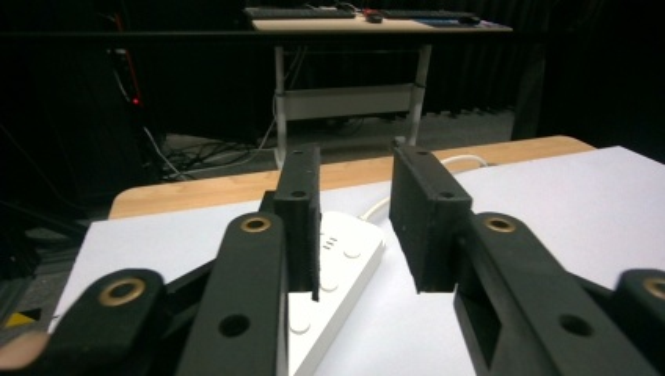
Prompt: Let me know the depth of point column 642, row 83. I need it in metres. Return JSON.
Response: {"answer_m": 1.15}

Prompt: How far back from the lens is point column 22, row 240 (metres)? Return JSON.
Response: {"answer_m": 1.07}

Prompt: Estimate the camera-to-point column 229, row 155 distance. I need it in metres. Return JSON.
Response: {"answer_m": 1.99}

